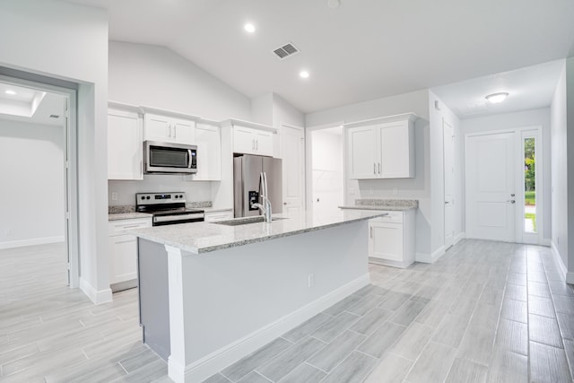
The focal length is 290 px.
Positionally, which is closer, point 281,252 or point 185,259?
point 185,259

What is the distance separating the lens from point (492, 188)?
20.3ft

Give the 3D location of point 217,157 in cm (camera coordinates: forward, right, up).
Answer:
(468, -111, 54)

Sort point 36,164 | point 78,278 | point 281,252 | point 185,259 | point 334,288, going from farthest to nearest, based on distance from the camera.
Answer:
1. point 36,164
2. point 78,278
3. point 334,288
4. point 281,252
5. point 185,259

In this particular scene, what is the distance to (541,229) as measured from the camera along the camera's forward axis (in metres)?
5.64

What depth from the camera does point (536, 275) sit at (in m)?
3.81

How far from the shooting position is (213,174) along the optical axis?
4617 mm

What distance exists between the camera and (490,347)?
2.15m

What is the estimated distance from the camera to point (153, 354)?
211 cm

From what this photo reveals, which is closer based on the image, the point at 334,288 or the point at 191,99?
the point at 334,288

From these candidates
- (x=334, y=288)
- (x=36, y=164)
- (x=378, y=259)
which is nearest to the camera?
(x=334, y=288)

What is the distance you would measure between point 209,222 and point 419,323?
203cm

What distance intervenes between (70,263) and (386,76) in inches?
192

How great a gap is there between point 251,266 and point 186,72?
12.2 feet

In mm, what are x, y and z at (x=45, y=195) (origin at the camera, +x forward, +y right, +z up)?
(6434, -5298, -98)

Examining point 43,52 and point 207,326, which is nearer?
point 207,326

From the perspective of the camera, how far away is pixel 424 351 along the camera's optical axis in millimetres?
2111

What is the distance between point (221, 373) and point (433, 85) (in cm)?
448

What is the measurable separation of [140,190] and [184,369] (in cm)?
292

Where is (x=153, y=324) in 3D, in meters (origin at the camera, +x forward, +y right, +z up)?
(2.11, -0.96, -0.95)

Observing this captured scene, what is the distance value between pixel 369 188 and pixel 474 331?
2.97m

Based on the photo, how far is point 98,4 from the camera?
10.0 feet

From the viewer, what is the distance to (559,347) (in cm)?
215
